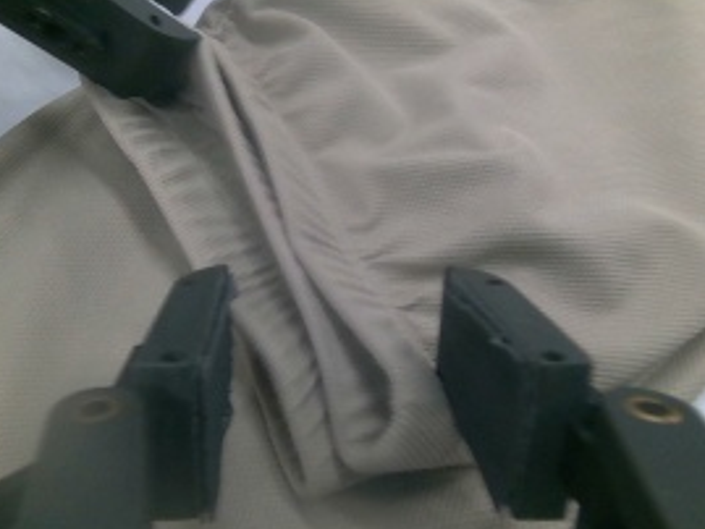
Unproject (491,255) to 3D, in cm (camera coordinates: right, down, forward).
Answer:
(2.7, -0.2, 11.8)

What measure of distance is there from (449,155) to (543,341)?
0.068m

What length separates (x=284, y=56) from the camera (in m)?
0.166

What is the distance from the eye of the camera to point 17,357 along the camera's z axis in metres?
0.100

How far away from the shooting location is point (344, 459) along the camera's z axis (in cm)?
9.1

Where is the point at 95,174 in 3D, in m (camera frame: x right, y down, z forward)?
(-0.061, -0.022, 0.130)

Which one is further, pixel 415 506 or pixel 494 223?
pixel 494 223

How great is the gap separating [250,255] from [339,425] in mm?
38

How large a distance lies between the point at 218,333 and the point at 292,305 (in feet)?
0.093

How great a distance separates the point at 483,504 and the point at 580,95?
12.0 centimetres

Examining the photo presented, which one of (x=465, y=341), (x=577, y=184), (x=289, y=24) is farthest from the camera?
(x=289, y=24)

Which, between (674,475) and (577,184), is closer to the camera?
(674,475)

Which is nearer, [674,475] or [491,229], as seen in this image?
[674,475]

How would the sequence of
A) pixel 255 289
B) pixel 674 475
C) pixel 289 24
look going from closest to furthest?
pixel 674 475
pixel 255 289
pixel 289 24

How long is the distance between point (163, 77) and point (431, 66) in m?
0.080

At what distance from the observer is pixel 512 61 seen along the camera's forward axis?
17.3cm

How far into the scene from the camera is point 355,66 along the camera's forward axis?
0.166 m

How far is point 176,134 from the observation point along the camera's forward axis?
13.0 cm

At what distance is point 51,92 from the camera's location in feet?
0.539

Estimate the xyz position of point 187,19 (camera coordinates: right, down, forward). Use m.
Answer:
(-0.056, -0.083, 0.188)

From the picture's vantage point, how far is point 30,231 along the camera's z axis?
0.388 feet

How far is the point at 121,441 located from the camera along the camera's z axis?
57 millimetres
